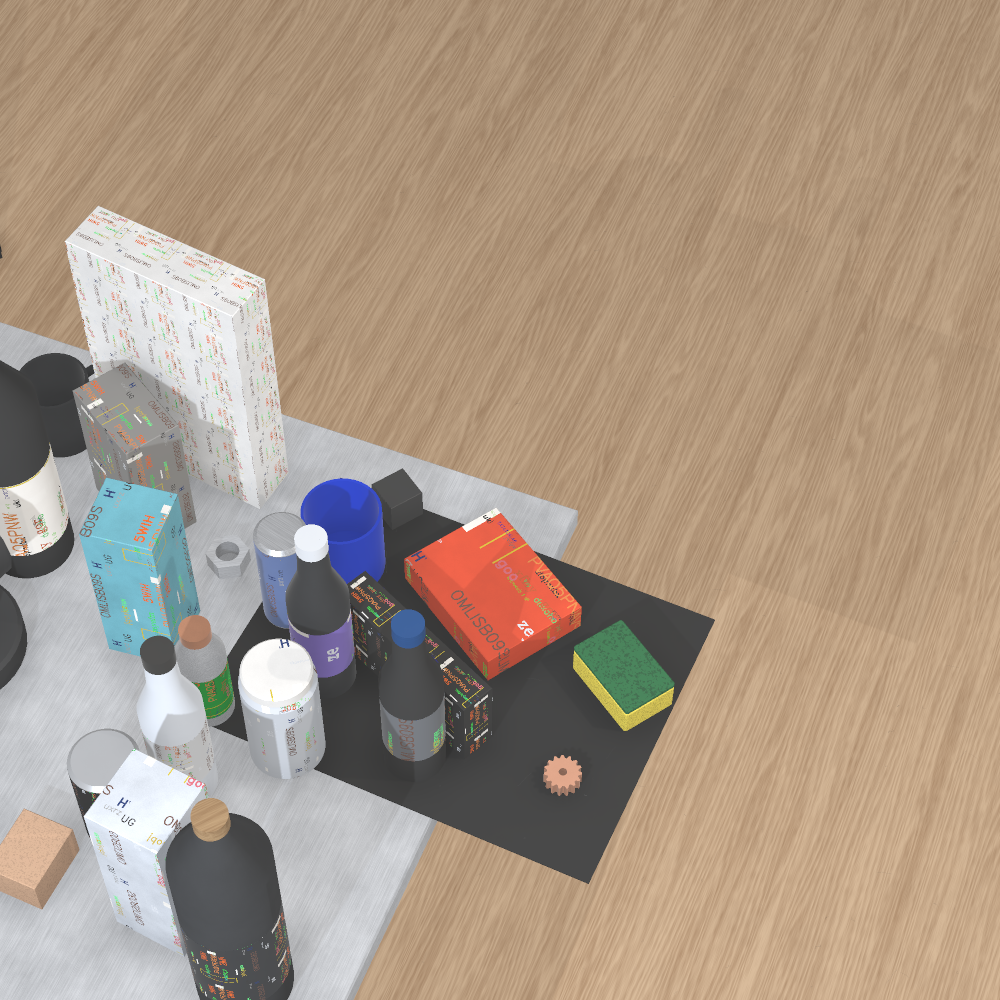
> How far from the camera would you say the gear at pixel (562, 775) is? Use a full sentence.
From the viewpoint of this photo, the gear at pixel (562, 775) is 6.8 feet away.
> What's the as-the-crow-flies distance from the bottle at pixel (321, 613) to the gear at pixel (562, 775)? Use a full sentence.
The direct distance between the bottle at pixel (321, 613) and the gear at pixel (562, 775) works out to 0.9 feet.
> What distance is the bottle at pixel (321, 613) from the camera at? Use a full sentence.
In camera coordinates, the bottle at pixel (321, 613) has a depth of 6.5 feet.
> Depth reading at the nut at pixel (225, 548)? Use a full sentence.
The camera is separated from the nut at pixel (225, 548) by 7.2 feet.
> For this image, is point (732, 449) less than 6 feet away from the camera?
No
> camera to point (592, 246) longer than camera to point (551, 784)?
Yes
> Report the depth difference of point (70, 332) with respect to point (241, 327). Use a full sentence.
Point (70, 332) is more remote from the camera than point (241, 327) by 4.0 feet.
